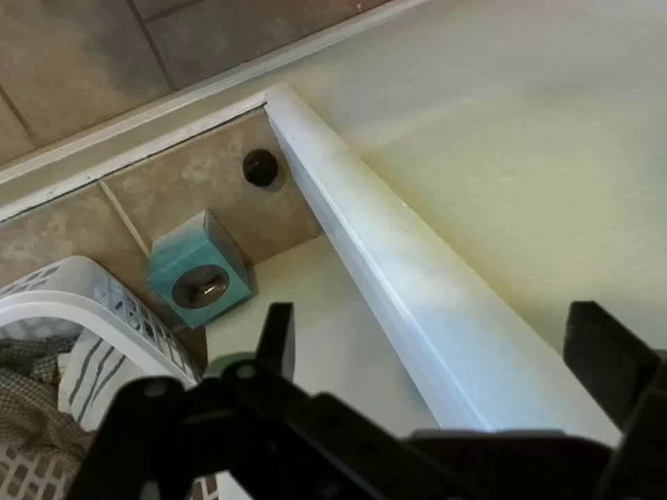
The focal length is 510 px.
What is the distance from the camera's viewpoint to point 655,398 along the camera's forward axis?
3.82 inches

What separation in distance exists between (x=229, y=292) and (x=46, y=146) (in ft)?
1.97

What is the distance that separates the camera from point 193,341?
2.918ft

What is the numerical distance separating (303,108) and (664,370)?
23.07 inches

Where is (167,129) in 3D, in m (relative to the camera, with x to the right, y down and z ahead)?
(-0.265, -0.193, 0.820)

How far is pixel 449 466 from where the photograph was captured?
87 millimetres

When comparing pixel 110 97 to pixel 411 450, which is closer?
pixel 411 450

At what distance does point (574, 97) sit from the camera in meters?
0.45

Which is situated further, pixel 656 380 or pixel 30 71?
pixel 30 71

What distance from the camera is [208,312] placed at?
2.641ft

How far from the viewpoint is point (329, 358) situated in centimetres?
65.9

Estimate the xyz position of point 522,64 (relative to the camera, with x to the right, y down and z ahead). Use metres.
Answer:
(0.208, -0.204, 0.561)

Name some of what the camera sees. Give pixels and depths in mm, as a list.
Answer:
- teal tissue box (184,255): 749 mm
- white basket (47,304): 639 mm

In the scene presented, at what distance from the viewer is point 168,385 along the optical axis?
109 millimetres

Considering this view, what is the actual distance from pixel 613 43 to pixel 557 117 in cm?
16.1

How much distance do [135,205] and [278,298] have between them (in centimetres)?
27.7

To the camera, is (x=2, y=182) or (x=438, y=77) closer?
(x=438, y=77)

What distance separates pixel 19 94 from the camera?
40.85 inches
